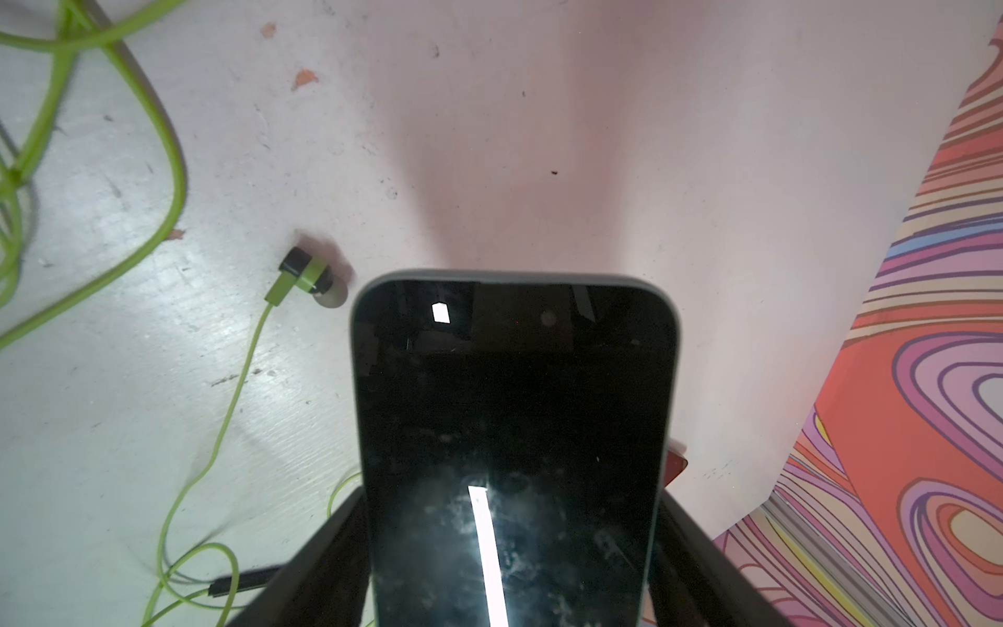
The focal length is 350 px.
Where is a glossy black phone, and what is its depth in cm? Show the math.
Pixel: (510, 434)
Edges: (359, 448), (663, 448)
Span in the image = 663 - 359 = 304 px
Actual span ≈ 7.1 cm
Depth = focal length · actual span / span in the image = 350 · 7.1 / 304 = 8.2 cm
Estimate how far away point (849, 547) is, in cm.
58.3
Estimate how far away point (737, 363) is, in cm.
32.0
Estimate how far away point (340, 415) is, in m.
0.171
